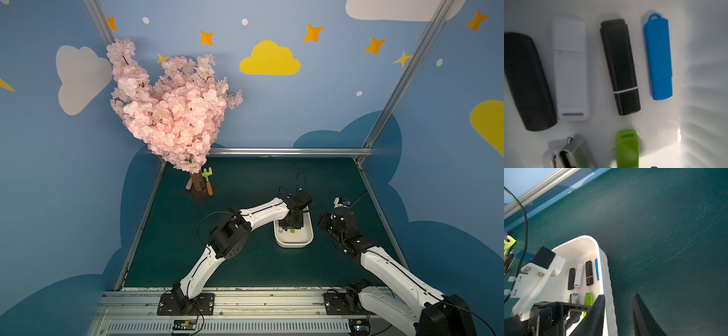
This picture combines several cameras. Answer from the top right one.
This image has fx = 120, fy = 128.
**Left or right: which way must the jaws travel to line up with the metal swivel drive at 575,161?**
left

